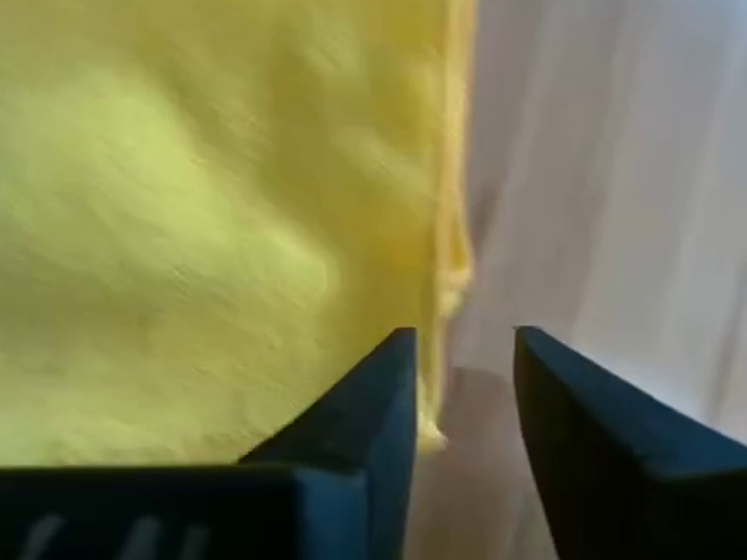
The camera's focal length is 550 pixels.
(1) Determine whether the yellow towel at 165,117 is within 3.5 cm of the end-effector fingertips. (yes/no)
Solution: No
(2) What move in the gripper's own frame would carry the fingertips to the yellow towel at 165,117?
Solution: Left: 6.3 cm, then up: 4.2 cm, then forward: 2.3 cm
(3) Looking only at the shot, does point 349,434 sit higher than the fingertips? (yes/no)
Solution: No
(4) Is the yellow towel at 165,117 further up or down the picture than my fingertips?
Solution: Up
